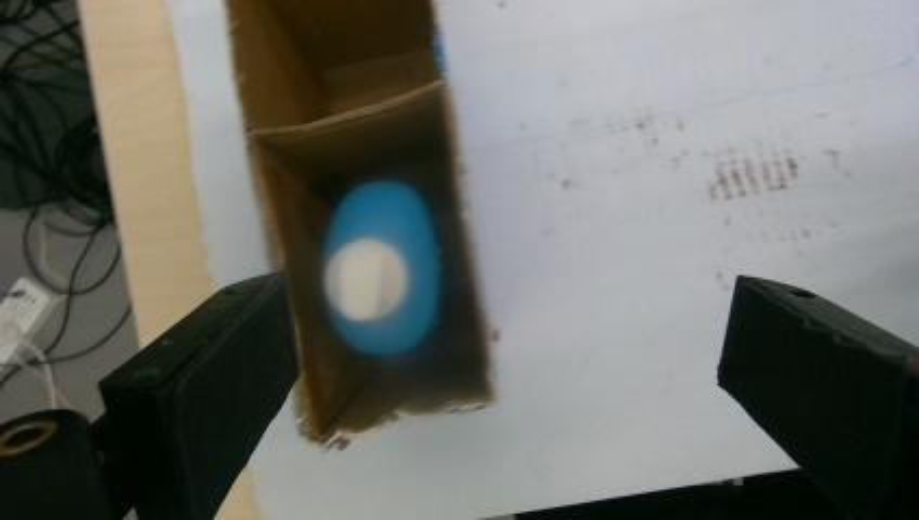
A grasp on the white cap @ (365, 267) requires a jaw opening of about 3.3cm.
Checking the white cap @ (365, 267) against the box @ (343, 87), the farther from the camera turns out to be the box.
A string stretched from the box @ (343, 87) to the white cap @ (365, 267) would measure 24.6cm.
